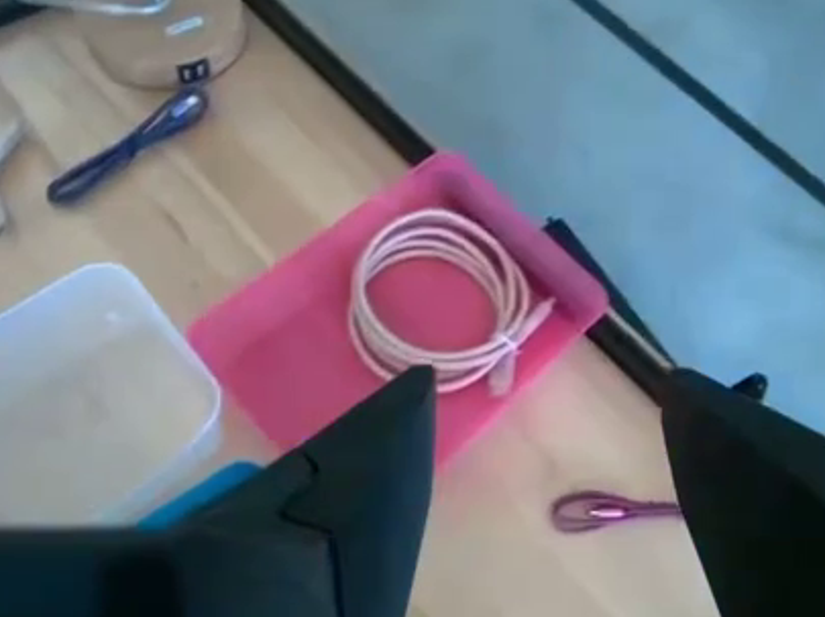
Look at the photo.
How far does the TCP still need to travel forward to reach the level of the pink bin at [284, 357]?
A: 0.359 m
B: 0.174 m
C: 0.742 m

A

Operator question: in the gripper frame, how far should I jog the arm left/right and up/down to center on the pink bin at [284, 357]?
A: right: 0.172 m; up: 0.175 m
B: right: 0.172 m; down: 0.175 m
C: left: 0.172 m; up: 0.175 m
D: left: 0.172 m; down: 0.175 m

D

